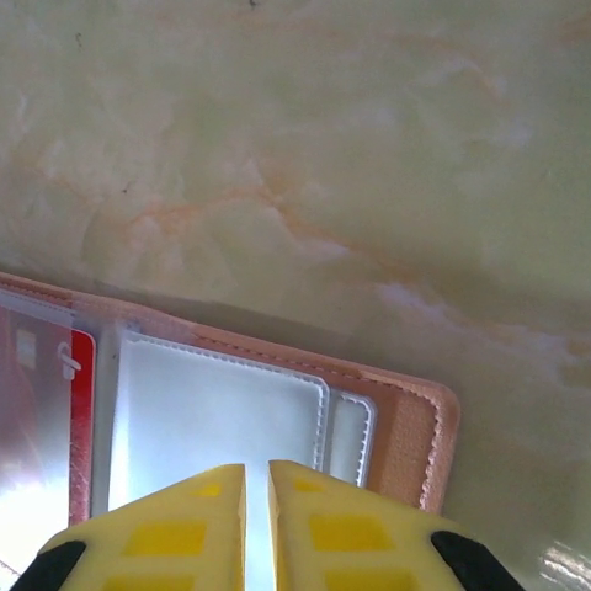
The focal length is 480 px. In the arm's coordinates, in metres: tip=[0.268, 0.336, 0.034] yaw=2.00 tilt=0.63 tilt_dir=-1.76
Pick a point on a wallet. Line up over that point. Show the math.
Wallet: pixel (94, 400)
Going straight down, the gripper lands at: (294, 452)
Error right in the picture ≈ -0.061 m
Error up in the picture ≈ 0.005 m
Picture right, in the arm's axes = (cos(yaw), sin(yaw)) = (cos(2.00), sin(2.00)) = (-0.416, 0.909)
Picture up, in the arm's axes = (-sin(yaw), cos(yaw)) = (-0.909, -0.416)
Move = error right · picture right + error up · picture up = -0.061 · (-0.416, 0.909) + 0.005 · (-0.909, -0.416) = (0.021, -0.058) m
New position = tip + move = (0.268, 0.336) + (0.021, -0.058) = (0.289, 0.278) m
Length of the move = √(0.021² + (-0.058)²) = 0.062 m
Lined up already (within 0.02 m)? 0.062 ≥ 0.02, so no
